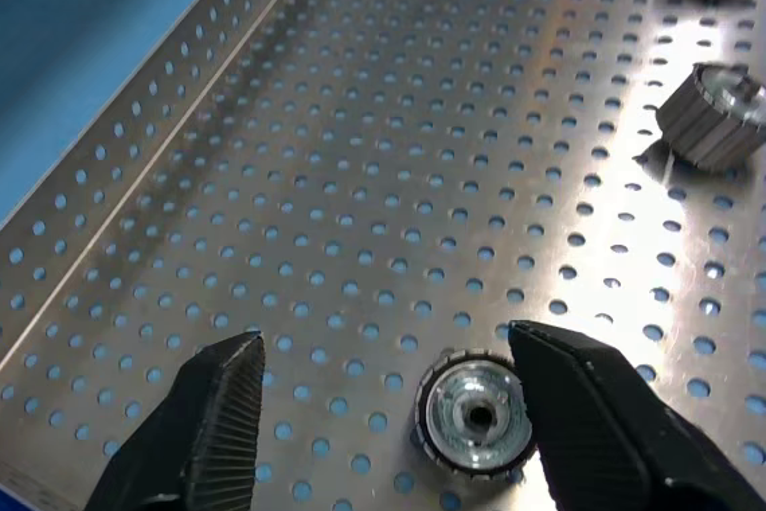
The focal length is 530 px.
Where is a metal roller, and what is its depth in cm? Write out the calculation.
Pixel: (710, 120)
Edges: (680, 87), (755, 148)
Span in the image = √((755 - 680)² + (148 - 87)²) = 97 px
Real span ≈ 3.5 cm
Depth = focal length · real span / span in the image = 530 · 3.5 / 97 = 19.1 cm
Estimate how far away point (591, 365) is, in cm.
7.7
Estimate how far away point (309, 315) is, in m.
0.201
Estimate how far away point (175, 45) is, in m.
0.268
